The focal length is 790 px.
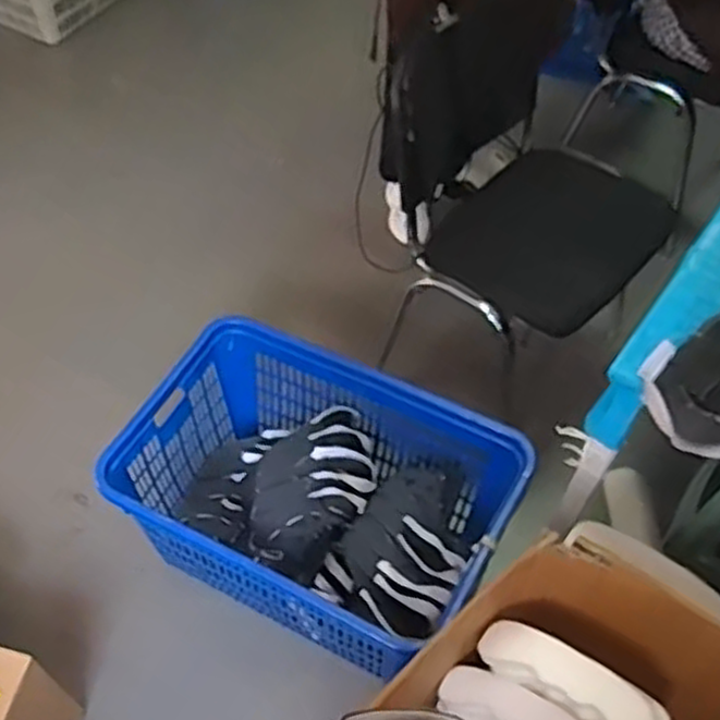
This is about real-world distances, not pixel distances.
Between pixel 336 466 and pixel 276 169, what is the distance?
126.9 centimetres

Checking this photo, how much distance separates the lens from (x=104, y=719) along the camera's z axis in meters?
1.735

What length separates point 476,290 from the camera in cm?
181.1

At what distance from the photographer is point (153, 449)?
1.608m

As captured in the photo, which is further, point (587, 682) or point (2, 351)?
point (2, 351)

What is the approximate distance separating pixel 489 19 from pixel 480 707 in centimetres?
131.3

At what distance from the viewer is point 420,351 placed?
1.976 meters

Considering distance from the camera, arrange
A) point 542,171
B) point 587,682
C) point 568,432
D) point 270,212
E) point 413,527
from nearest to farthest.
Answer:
point 587,682
point 568,432
point 413,527
point 542,171
point 270,212

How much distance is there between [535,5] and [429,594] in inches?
46.94

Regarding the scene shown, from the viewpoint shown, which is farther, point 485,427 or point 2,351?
point 2,351

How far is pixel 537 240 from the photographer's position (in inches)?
72.66

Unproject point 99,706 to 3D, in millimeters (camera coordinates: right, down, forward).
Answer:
(-621, 822, 1735)

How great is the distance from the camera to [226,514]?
5.439ft

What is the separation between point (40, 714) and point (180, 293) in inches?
50.99

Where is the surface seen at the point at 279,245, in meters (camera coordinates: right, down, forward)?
(-0.237, -0.311, 2.360)

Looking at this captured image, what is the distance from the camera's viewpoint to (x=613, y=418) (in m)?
1.227

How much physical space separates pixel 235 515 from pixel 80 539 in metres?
0.403

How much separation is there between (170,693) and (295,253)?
49.71 inches

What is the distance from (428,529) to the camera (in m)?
1.514

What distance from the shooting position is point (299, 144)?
100.25 inches

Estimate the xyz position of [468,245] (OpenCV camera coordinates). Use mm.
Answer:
(238, -243, 1923)

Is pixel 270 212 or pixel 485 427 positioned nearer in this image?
pixel 485 427

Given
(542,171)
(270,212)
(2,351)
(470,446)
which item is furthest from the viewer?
(270,212)
